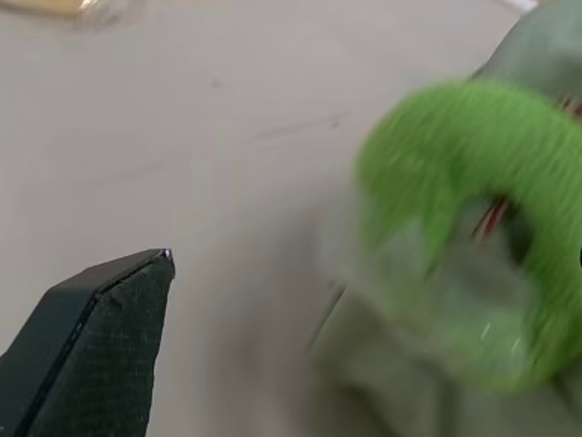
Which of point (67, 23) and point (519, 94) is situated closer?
point (519, 94)

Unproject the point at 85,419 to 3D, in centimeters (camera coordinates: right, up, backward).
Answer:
(-2.3, -2.3, -6.9)

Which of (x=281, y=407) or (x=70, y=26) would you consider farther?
(x=70, y=26)

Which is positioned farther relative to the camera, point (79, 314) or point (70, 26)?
point (70, 26)

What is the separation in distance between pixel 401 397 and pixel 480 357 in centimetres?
6.0

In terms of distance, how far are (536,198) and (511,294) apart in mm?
22

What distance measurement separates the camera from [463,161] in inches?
5.05

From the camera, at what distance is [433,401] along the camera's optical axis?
0.174m

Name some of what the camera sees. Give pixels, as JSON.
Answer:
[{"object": "ring", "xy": [492, 223]}]

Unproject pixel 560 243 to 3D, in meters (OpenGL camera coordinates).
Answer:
(0.057, -0.005, -0.122)

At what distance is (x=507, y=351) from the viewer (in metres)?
0.129

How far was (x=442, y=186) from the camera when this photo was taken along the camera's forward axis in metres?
0.130

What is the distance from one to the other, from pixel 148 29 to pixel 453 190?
1.133 feet

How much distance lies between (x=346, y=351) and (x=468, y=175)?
0.093m

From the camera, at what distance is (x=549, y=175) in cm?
12.2

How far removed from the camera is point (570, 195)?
0.121 metres

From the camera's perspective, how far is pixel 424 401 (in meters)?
0.177

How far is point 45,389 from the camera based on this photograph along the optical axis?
0.209ft
